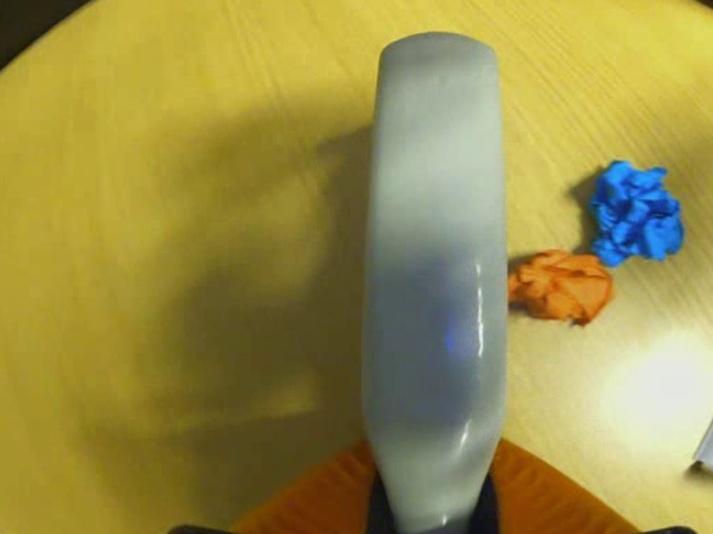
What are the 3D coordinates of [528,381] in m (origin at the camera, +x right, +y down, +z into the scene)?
(0.060, 0.048, 0.145)

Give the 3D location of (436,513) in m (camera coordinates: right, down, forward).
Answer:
(0.017, 0.069, 0.091)

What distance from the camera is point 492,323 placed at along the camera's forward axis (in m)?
0.098

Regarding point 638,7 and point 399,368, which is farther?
point 638,7

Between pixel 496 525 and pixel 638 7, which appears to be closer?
pixel 496 525

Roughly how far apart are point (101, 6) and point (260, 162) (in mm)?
225

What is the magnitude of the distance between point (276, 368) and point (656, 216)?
0.158 metres

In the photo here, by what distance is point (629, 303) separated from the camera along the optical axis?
14.1cm

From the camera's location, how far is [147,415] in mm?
174

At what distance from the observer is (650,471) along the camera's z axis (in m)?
0.128

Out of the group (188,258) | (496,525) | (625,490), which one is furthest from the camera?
(188,258)

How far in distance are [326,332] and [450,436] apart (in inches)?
3.14

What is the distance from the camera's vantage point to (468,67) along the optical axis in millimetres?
109

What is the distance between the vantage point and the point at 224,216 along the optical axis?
0.588 feet

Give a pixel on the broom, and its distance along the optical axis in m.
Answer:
(435,259), 0.100 m

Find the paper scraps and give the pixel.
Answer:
(601, 245)

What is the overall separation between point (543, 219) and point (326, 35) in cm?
14.0

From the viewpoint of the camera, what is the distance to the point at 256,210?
17.7cm

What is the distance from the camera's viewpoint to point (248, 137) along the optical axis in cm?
18.3
